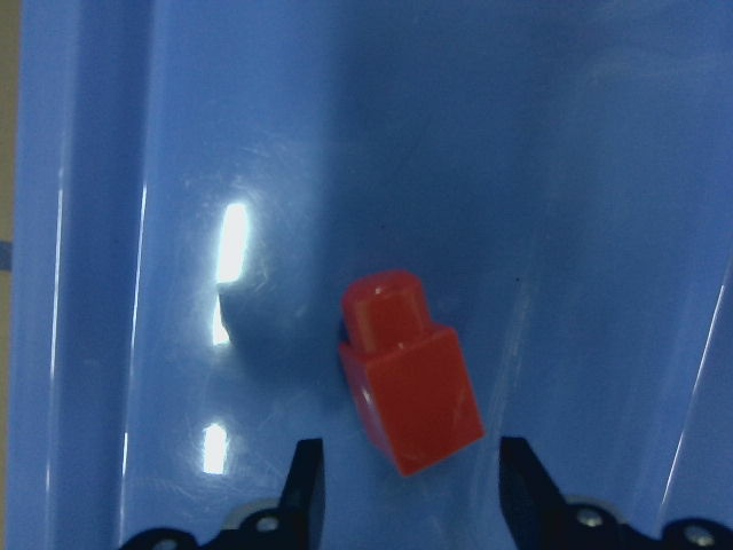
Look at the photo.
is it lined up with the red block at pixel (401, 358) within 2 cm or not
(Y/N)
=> N
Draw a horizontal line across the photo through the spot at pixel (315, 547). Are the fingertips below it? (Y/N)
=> N
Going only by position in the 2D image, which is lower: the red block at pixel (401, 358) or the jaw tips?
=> the jaw tips
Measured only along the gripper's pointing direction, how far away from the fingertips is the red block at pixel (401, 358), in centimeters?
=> 0.6 cm
